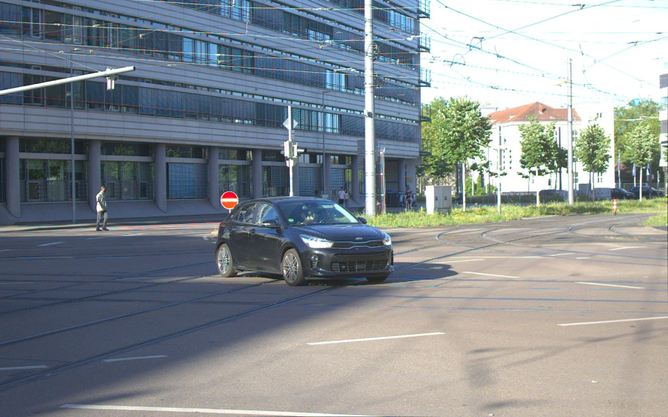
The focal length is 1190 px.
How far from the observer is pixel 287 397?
28.7ft

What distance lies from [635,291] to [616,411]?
377 inches

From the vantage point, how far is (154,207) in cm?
6644

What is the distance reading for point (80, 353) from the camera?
11.3 m

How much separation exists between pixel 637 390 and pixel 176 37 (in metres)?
60.8

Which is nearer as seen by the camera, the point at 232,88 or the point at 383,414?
the point at 383,414

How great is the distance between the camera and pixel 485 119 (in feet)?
194

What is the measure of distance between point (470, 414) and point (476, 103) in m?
52.1

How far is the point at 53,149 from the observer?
198ft

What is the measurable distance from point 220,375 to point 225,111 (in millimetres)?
63066

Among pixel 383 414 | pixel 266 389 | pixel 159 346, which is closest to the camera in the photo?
pixel 383 414

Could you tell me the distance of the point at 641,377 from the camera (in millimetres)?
9471

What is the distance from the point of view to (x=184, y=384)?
9.45 meters

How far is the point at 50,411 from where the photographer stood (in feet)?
27.1

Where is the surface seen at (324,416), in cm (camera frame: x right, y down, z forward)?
(-5, 142, 803)

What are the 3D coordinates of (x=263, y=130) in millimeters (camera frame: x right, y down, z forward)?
(-4366, -4725, 76726)

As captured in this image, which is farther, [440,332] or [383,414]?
[440,332]

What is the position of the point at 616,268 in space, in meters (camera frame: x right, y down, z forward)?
(5.27, 1.19, 22.06)

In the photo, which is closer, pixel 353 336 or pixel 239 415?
pixel 239 415

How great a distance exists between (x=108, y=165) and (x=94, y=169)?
982mm

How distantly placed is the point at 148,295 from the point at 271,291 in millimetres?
1877

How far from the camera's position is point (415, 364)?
10.4 m

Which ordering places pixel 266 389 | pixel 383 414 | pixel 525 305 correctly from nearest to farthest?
pixel 383 414 → pixel 266 389 → pixel 525 305
